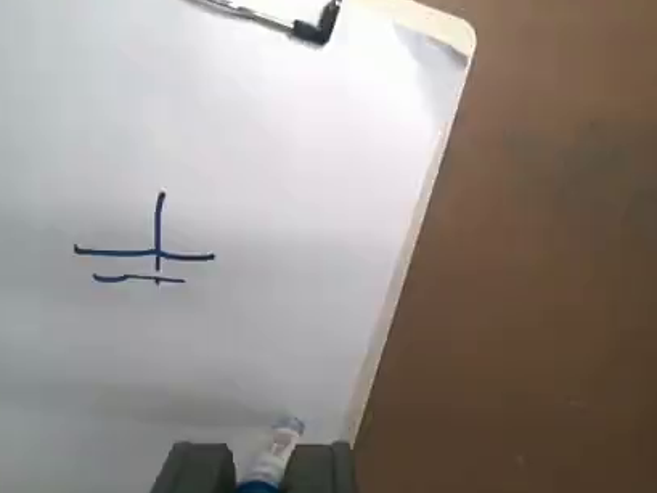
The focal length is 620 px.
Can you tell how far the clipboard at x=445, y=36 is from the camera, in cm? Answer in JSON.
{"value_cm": 27.2}
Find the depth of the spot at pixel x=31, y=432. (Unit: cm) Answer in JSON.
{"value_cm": 25.6}
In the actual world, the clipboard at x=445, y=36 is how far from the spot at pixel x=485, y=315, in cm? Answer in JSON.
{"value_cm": 12.7}
